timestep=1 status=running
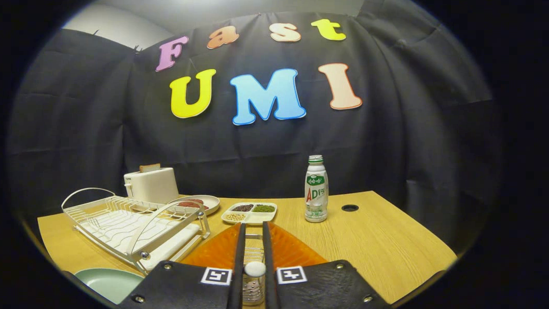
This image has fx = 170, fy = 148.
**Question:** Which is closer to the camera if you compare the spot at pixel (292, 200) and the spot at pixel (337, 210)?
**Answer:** the spot at pixel (337, 210)

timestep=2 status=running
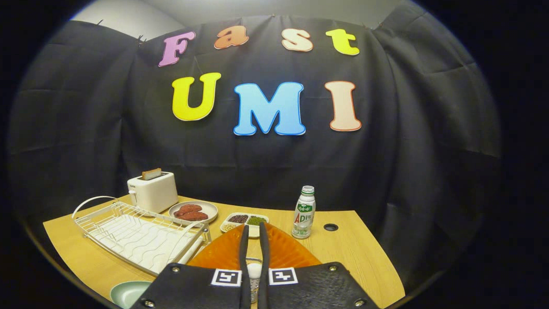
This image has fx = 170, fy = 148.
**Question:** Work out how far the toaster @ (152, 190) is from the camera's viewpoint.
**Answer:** ~50.5 centimeters

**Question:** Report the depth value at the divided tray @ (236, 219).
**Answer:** ~57.2 centimeters

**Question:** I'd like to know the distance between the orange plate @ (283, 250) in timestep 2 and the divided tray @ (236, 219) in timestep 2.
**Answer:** ~54.1 centimeters

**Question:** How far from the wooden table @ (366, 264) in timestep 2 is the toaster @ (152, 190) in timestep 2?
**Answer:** ~75.5 centimeters

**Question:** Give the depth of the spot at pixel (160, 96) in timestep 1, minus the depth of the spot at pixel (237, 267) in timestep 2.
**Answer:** 70.9 centimeters

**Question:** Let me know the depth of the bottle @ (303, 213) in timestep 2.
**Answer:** ~46.0 centimeters

